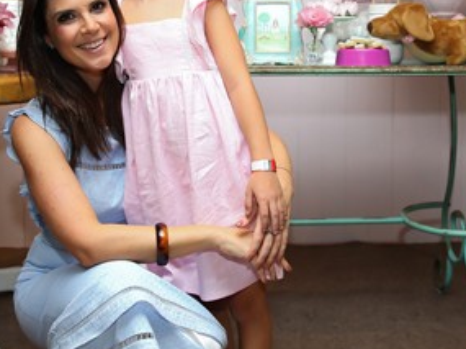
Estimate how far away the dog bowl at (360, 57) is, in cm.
230.3
